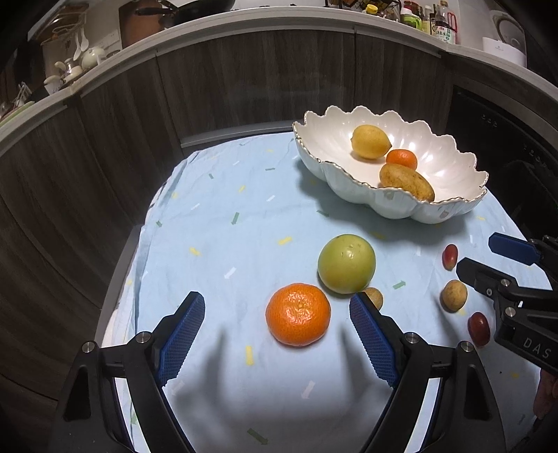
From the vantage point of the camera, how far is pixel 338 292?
0.159 m

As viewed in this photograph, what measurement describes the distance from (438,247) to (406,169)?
0.101 metres

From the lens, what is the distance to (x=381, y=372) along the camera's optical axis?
67 millimetres

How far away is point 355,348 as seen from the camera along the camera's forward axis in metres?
0.135

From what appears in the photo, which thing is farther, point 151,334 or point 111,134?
point 111,134

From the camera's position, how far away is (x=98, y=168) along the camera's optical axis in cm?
60.2

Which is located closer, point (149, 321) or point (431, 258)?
point (149, 321)

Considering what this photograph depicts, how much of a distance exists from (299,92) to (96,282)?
3.154 ft

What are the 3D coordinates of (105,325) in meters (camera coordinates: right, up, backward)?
(-0.656, -0.341, -0.572)

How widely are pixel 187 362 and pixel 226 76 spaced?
666 mm

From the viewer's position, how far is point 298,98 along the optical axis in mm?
552

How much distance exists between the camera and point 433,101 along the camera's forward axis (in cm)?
51.2

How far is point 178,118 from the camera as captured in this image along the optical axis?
1.830 ft

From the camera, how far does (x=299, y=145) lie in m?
0.216

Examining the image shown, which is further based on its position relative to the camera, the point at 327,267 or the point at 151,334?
the point at 327,267

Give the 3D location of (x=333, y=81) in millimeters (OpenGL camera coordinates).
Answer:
(175, 475, -508)

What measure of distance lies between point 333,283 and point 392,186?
14.9 cm
